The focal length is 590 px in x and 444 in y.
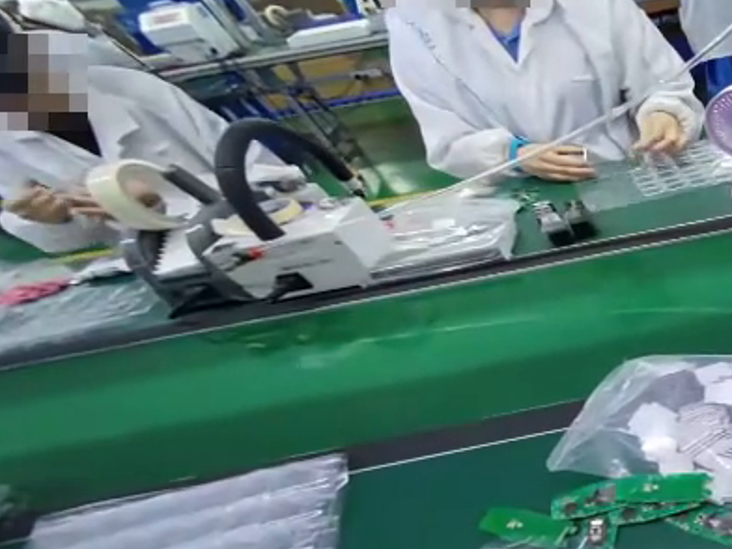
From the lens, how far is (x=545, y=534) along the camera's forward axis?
41.6 centimetres

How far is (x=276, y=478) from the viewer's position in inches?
23.26

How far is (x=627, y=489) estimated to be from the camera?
40.2 cm

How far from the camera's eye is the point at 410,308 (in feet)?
3.14

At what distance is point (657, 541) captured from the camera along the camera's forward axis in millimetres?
361

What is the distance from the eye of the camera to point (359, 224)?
94.4 cm

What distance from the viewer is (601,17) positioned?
3.320ft

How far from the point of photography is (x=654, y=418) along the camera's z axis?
0.44m
